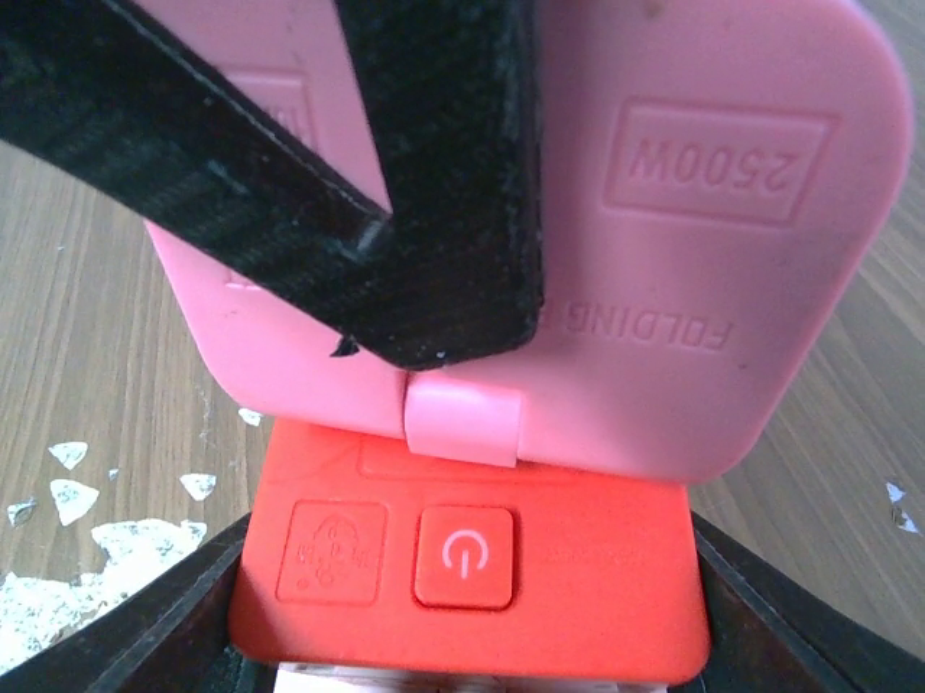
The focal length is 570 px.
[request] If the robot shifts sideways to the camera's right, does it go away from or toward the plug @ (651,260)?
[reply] toward
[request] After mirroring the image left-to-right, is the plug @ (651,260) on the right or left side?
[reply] left
